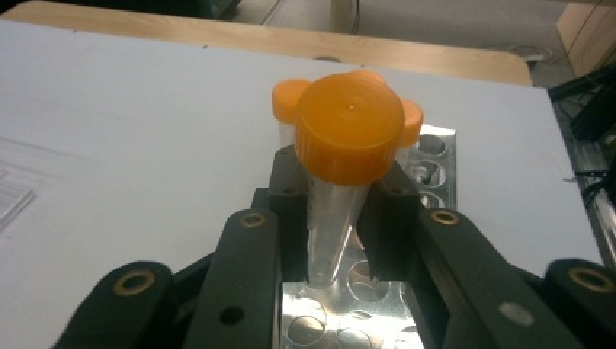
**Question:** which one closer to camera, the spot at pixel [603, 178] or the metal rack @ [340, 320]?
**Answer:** The metal rack @ [340, 320] is the nearer one.

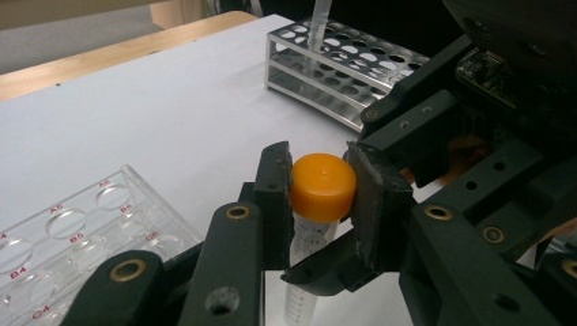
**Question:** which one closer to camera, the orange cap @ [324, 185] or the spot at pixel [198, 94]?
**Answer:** The orange cap @ [324, 185] is the nearer one.

